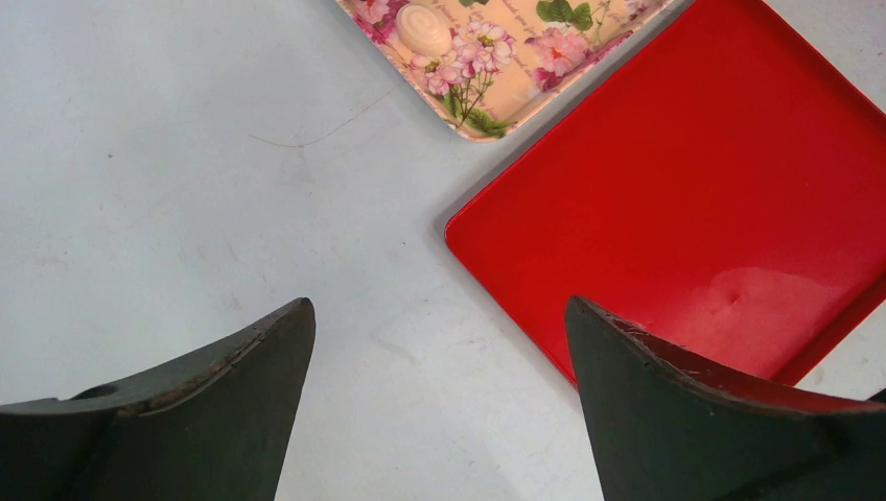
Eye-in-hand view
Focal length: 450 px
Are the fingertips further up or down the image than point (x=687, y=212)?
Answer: down
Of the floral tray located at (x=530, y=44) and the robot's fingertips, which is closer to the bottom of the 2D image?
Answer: the robot's fingertips
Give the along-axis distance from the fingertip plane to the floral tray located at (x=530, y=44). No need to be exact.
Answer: around 20 cm
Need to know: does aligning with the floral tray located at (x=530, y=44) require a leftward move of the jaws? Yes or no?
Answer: no
